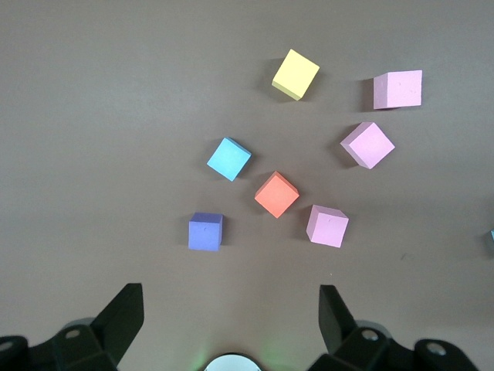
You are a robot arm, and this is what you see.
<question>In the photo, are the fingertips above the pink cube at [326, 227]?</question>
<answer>no</answer>
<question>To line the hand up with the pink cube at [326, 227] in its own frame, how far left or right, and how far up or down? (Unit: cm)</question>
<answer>16.0 cm to the right / 5.0 cm down</answer>
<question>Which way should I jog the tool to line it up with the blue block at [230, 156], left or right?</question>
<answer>left</answer>
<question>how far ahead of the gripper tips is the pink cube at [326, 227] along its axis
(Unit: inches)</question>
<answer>16.4 in</answer>
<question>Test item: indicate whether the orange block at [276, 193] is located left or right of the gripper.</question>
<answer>right</answer>
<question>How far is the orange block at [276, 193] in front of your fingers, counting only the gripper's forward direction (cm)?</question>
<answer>40.9 cm</answer>
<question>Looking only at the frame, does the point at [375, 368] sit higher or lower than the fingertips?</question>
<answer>lower</answer>
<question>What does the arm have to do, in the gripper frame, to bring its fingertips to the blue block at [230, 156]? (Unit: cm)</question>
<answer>2.6 cm to the left / 8.7 cm up / 40.6 cm forward</answer>
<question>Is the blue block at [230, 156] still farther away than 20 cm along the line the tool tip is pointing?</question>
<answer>yes</answer>
